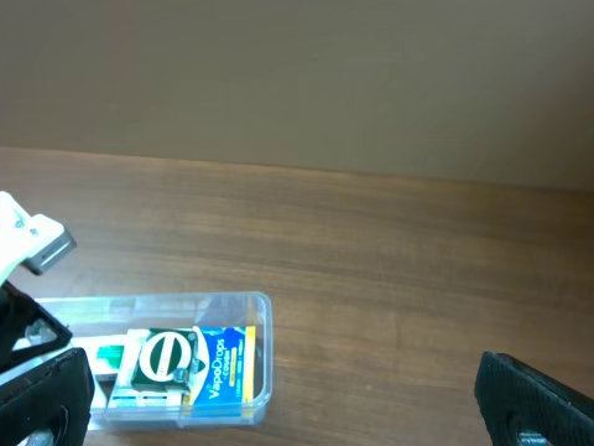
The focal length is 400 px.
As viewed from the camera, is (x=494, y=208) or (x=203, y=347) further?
(x=494, y=208)

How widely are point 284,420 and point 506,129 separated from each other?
1.808ft

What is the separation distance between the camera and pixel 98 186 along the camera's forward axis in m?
0.742

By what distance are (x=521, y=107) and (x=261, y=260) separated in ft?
1.523

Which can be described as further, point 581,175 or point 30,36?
point 581,175

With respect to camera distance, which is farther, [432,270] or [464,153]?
[464,153]

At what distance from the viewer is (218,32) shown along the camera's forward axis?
587 mm

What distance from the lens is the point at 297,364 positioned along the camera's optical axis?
514 mm

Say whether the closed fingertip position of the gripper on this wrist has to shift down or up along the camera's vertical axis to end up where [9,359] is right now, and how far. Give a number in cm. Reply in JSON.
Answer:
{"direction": "down", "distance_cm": 7.5}

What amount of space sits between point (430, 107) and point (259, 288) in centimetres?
38.8

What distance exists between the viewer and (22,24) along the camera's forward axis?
61.5 cm

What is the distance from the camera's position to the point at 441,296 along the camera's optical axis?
57.9cm

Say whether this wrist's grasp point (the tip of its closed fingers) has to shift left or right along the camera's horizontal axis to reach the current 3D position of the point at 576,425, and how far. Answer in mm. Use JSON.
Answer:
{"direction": "right", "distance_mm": 46}

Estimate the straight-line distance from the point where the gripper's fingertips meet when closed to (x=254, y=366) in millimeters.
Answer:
412

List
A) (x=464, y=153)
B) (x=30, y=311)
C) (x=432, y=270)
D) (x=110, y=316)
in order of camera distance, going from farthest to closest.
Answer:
(x=464, y=153), (x=432, y=270), (x=110, y=316), (x=30, y=311)

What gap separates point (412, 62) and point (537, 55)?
0.167m

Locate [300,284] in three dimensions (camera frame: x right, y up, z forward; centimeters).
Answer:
(0.5, -9.1, 59.5)

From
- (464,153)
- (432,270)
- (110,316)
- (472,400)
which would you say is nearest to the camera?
(472,400)

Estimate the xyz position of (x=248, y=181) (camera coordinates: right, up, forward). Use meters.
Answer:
(-0.091, 0.077, 0.746)

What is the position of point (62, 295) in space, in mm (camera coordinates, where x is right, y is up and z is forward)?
(-345, -107, 585)

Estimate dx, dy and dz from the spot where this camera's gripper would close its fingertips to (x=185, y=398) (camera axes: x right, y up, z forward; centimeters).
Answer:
(-12.4, -16.0, 34.9)

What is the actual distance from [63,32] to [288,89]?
14.22 inches

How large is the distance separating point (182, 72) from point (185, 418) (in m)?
0.504

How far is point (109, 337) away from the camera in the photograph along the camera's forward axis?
1.654 ft

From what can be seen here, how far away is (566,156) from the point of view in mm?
672

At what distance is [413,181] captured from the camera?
74.3 cm

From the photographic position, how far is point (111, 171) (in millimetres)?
768
